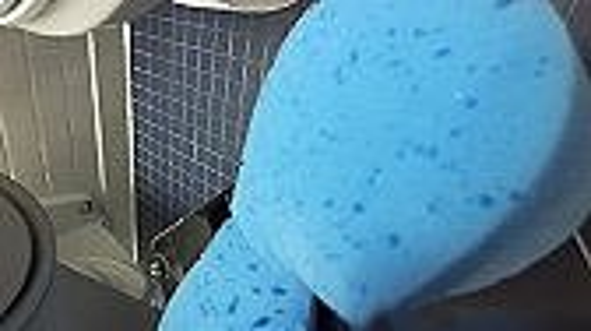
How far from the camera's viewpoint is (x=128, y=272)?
2.801 ft

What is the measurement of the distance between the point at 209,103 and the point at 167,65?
0.197 metres

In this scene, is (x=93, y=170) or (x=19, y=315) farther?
(x=93, y=170)

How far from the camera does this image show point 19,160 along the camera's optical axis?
83.7 cm

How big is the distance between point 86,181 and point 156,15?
1.909 feet

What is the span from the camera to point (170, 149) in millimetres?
991

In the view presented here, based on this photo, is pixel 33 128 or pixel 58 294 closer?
pixel 58 294

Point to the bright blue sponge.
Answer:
(413,167)

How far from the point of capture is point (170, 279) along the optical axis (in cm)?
58.0

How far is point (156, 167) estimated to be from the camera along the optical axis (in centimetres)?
106.5

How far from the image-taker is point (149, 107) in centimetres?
99.8

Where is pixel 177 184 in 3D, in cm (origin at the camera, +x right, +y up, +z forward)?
(-36.1, -5.5, 101.3)

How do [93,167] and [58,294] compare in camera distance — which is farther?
[93,167]

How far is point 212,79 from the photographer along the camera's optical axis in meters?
0.804

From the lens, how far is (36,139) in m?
0.858

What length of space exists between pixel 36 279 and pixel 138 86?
93.3 centimetres

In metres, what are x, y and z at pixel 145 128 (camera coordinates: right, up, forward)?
(-0.479, 0.134, 1.040)

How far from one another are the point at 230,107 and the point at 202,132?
0.138 metres
